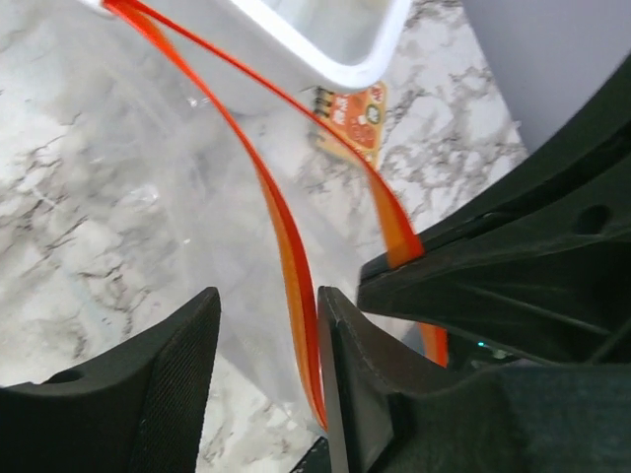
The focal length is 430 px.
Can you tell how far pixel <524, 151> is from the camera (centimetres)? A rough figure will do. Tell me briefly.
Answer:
The range from the camera to pixel <524, 151> is 65 cm.
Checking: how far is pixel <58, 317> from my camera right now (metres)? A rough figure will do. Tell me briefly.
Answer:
The camera sees pixel <58, 317> at a depth of 0.28 m.
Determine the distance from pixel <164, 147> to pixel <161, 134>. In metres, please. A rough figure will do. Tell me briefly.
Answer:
The actual distance between pixel <164, 147> and pixel <161, 134> is close to 0.01 m.
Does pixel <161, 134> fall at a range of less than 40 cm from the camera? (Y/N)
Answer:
Y.
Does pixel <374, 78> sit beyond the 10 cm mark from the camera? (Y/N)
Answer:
Y.
